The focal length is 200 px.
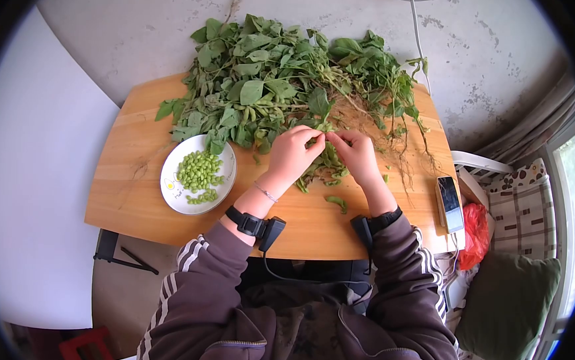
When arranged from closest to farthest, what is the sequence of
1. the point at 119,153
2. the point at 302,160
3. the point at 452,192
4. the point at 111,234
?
the point at 302,160 → the point at 452,192 → the point at 119,153 → the point at 111,234

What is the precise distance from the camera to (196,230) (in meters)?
0.42

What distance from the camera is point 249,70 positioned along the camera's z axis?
16.00 inches

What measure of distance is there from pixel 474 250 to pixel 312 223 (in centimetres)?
77.4

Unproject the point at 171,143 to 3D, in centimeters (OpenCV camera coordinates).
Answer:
(-31.6, -10.4, 48.8)

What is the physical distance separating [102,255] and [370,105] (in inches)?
57.78

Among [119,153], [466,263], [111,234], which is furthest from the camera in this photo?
[111,234]

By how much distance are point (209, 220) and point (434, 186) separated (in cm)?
57.9

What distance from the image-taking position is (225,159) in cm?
46.0

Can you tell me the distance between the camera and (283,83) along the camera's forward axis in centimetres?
43.9

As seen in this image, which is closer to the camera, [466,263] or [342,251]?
[342,251]

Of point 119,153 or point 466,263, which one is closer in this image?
point 119,153

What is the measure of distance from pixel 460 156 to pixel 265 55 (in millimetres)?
816

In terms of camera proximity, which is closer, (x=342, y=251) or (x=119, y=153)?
(x=342, y=251)

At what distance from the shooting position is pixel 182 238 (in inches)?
16.77

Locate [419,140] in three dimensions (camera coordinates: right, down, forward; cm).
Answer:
(37.1, -11.8, 48.2)

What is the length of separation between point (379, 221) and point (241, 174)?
12.31 inches

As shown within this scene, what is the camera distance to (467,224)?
647 millimetres

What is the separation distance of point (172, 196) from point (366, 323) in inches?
19.11

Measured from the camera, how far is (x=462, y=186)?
0.66 meters

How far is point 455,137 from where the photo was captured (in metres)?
0.84

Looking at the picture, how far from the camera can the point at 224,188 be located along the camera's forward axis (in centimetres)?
43.6

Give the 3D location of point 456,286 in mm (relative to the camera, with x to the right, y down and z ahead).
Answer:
(758, 456, 570)
